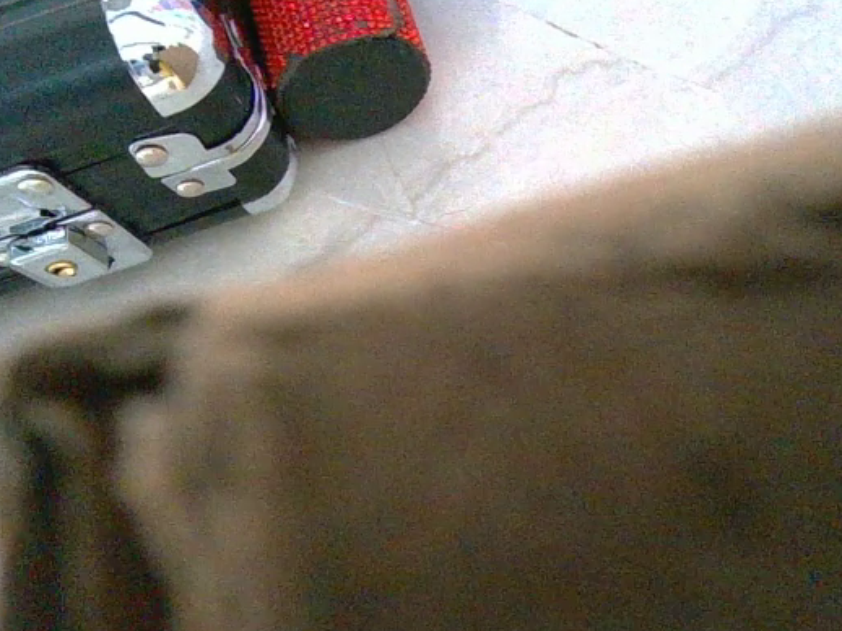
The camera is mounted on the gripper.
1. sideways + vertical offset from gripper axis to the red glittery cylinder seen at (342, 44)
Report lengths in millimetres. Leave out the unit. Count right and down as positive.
[-29, -69]
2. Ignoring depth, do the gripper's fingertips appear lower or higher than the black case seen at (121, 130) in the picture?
lower
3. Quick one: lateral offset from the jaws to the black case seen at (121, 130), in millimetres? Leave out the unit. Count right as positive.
-66
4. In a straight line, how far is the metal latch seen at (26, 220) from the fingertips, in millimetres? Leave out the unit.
114
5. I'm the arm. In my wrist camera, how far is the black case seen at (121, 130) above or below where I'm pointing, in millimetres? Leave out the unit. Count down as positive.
-55
